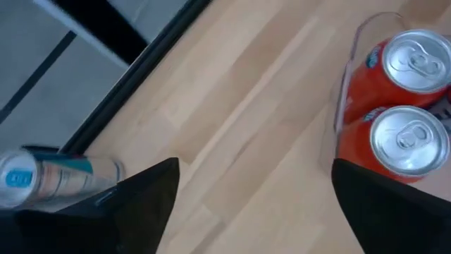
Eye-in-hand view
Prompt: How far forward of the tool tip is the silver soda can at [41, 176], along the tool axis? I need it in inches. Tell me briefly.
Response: Looks like 3.4 inches.

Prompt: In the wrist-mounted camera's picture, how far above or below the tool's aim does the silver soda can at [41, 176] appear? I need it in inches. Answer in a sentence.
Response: That's 2.3 inches down, gripper frame.

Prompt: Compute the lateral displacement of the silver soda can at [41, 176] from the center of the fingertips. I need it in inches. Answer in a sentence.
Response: My estimate is 7.3 inches left.

